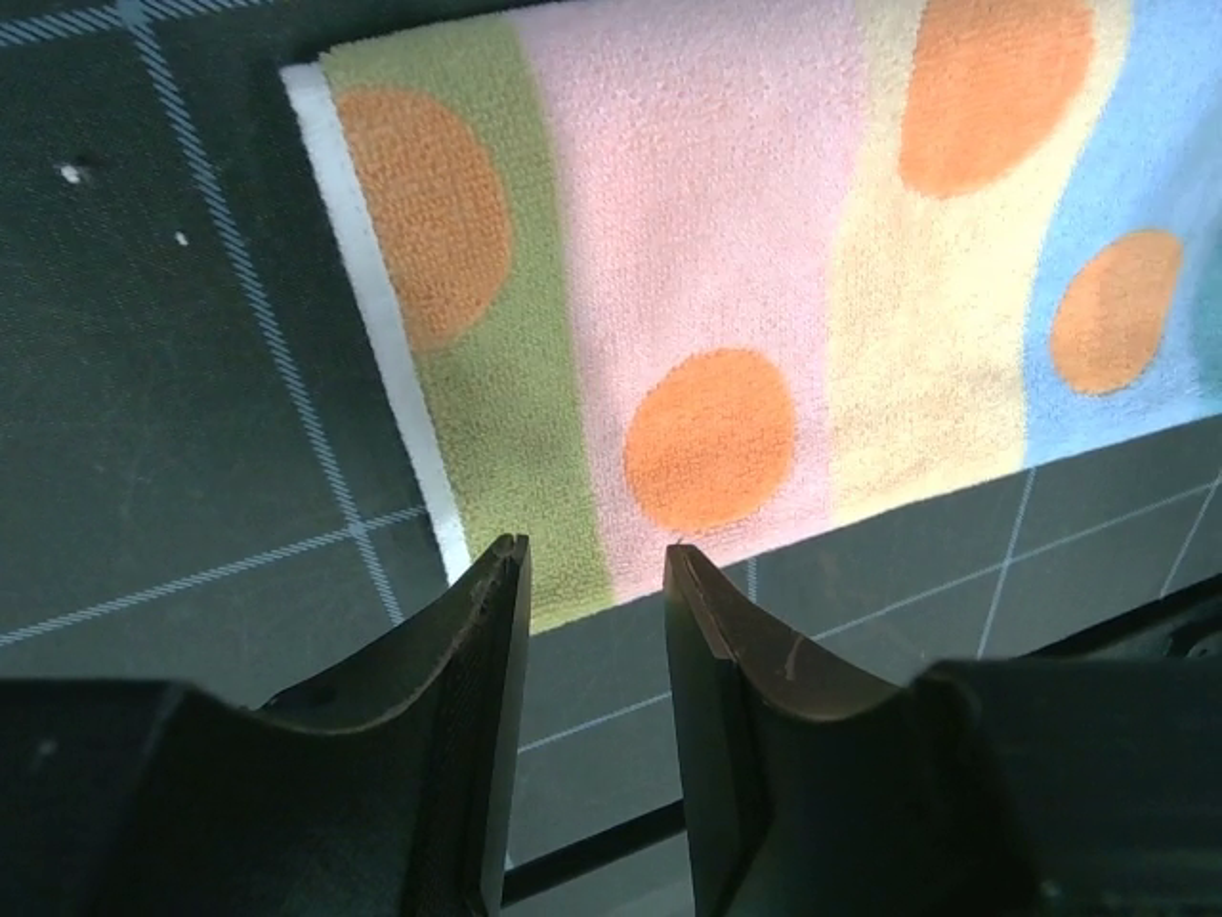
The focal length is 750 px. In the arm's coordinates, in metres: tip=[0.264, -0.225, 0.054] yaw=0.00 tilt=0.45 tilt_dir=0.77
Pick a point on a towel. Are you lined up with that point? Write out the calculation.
Towel: at (739, 277)
Going straight down, the gripper lands at: (560, 487)
Gap right in the image ≈ 0.041 m
Gap up in the image ≈ 0.044 m
Image right, in the arm's axes = (cos(yaw), sin(yaw)) = (cos(0.00), sin(0.00)) = (1.000, 0.000)
Image up, in the arm's axes = (-sin(yaw), cos(yaw)) = (0.000, 1.000)
Move = gap right × image right + gap up × image up = 0.041 × (1.000, 0.000) + 0.044 × (0.000, 1.000) = (0.041, 0.044) m
New position = tip + move = (0.264, -0.225) + (0.041, 0.044) = (0.305, -0.181) m
Length of the move = √(0.041² + 0.044²) = 0.060 m
Lined up (within 0.02 m)? 0.060 ≥ 0.02, so no
